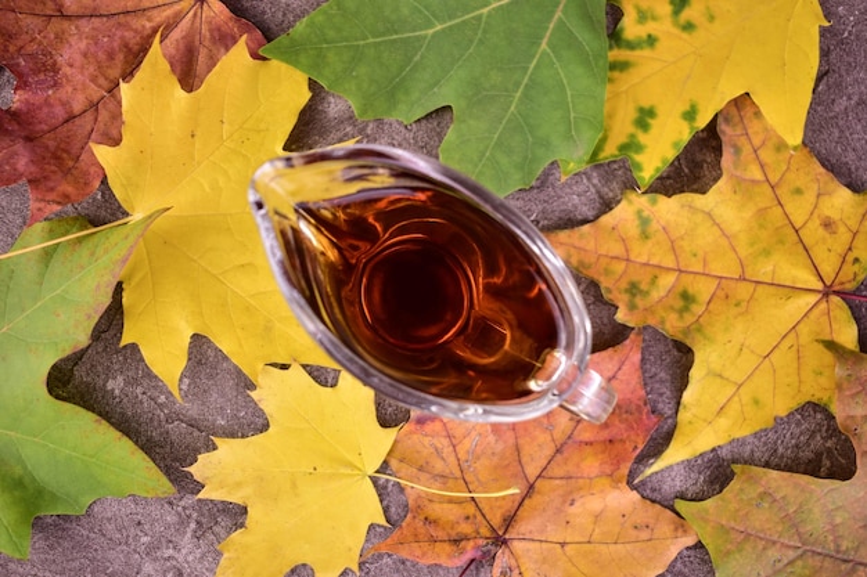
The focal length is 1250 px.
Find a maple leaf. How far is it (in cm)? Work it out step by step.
Pixel: (205, 213)
Endpoints: (177, 393), (213, 69)
Span in the image = √((213 - 177)² + (393 - 69)²) = 326 px
Physical span ≈ 11.8 cm
Distance = focal length × physical span / span in the image = 1250 × 11.8 / 326 = 45.2 cm
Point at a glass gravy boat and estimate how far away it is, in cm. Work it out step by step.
Pixel: (427, 284)
Endpoints: (258, 170), (610, 408)
Span in the image = √((610 - 258)² + (408 - 170)²) = 425 px
Physical span ≈ 14.0 cm
Distance = focal length × physical span / span in the image = 1250 × 14.0 / 425 = 41.2 cm
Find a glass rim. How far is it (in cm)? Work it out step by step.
Pixel: (495, 211)
Endpoints: (259, 169), (578, 382)
Span in the image = √((578 - 259)² + (382 - 169)²) = 384 px
Physical span ≈ 12.1 cm
Distance = focal length × physical span / span in the image = 1250 × 12.1 / 384 = 39.4 cm
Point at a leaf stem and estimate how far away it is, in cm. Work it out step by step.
Pixel: (446, 493)
Endpoints: (370, 475), (520, 491)
Span in the image = √((520 - 370)² + (491 - 475)²) = 151 px
Physical span ≈ 5.6 cm
Distance = focal length × physical span / span in the image = 1250 × 5.6 / 151 = 46.4 cm
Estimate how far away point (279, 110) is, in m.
0.444
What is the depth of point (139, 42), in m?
0.463
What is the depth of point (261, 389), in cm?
46.4
